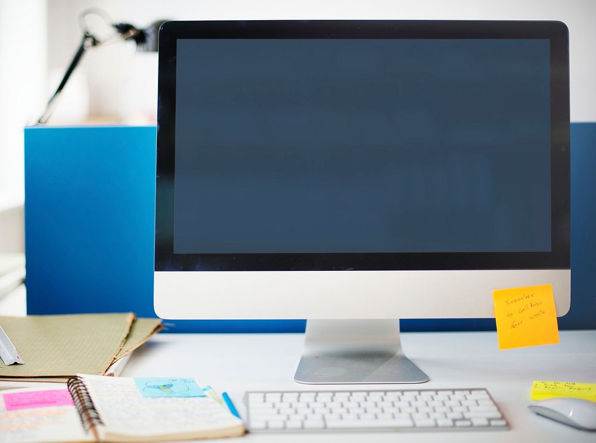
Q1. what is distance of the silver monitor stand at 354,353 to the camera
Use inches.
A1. Estimated at 44.4 in.

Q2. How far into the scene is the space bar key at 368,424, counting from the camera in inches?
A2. Approximately 35.9 in.

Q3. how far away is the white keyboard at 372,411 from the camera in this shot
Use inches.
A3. That's 36.7 in.

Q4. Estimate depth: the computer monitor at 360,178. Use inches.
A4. It's roughly 41.9 in from the lens.

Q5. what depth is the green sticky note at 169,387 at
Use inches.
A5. Maybe 39.9 in.

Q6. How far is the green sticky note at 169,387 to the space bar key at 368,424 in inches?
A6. I'd say 9.6 in.

